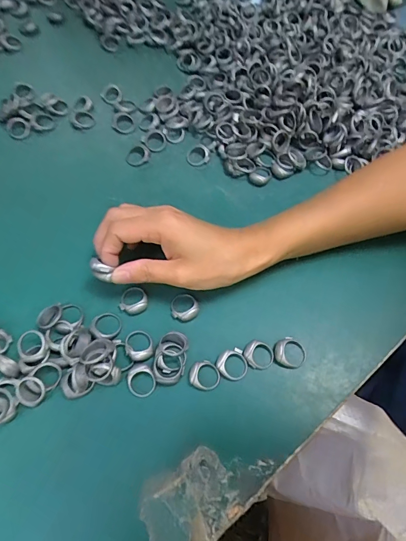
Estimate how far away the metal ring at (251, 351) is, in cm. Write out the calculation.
Edges: (242, 353), (273, 353)
Physical size: about 2.4 cm
Apparent size = 273 - 242 = 31 px
Focal length: about 360 px
Depth = focal length * physical size / apparent size = 360 * 2.4 / 31 = 27.9 cm
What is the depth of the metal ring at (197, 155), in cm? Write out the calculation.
Edges: (187, 155), (210, 155)
Physical size: about 2.4 cm
Apparent size = 210 - 187 = 23 px
Depth = focal length * physical size / apparent size = 360 * 2.4 / 23 = 37.6 cm
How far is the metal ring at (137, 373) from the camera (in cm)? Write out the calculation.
Edges: (141, 363), (141, 398)
Physical size: about 2.6 cm
Apparent size = 398 - 363 = 35 px
Depth = focal length * physical size / apparent size = 360 * 2.6 / 35 = 26.7 cm
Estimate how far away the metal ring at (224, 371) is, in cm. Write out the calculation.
Edges: (216, 365), (247, 365)
Physical size: about 2.4 cm
Apparent size = 247 - 216 = 31 px
Depth = focal length * physical size / apparent size = 360 * 2.4 / 31 = 27.9 cm
